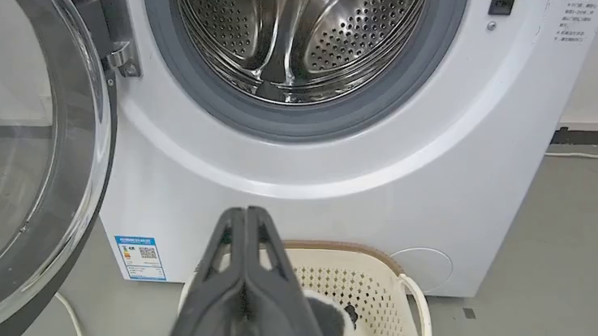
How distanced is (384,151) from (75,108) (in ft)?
1.20

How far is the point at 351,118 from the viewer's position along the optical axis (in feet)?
1.66

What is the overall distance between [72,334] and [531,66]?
755 millimetres

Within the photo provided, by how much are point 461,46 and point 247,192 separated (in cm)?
31.4

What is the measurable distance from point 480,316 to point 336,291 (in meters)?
0.26

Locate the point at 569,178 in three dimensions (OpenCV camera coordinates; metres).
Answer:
(0.644, 0.026, 1.004)

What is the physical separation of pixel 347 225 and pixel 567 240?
0.53 meters

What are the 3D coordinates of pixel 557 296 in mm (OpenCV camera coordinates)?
(451, 226, 716)

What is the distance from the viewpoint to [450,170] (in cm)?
52.4

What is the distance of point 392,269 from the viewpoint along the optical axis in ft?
1.87

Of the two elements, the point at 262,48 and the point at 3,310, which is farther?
the point at 262,48

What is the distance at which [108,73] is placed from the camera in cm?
42.2

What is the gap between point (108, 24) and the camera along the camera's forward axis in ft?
1.42

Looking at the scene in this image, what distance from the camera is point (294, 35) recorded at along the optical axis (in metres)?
0.78

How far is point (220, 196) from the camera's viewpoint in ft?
1.82

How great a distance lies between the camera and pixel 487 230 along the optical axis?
22.91 inches

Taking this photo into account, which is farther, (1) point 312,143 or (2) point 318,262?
(2) point 318,262

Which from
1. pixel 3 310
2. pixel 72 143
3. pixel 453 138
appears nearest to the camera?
pixel 3 310

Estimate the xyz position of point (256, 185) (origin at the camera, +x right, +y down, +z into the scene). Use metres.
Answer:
(-0.061, 0.026, 0.557)

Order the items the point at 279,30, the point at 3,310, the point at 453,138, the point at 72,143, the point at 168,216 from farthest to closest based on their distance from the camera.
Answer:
the point at 279,30 → the point at 168,216 → the point at 453,138 → the point at 72,143 → the point at 3,310

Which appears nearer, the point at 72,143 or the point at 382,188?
the point at 72,143

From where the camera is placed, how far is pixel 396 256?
61.6 cm

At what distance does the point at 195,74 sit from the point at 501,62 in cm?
34.8
